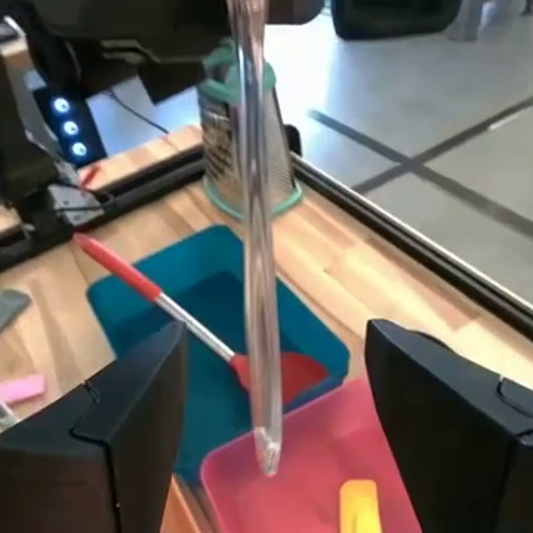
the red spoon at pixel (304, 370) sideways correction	Right by 5.2 centimetres
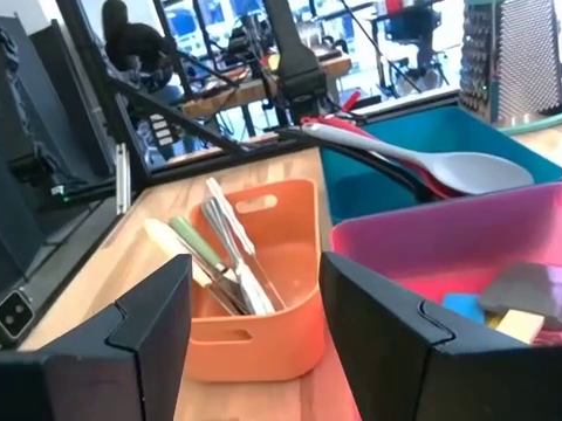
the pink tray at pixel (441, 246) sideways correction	Right by 17.1 centimetres
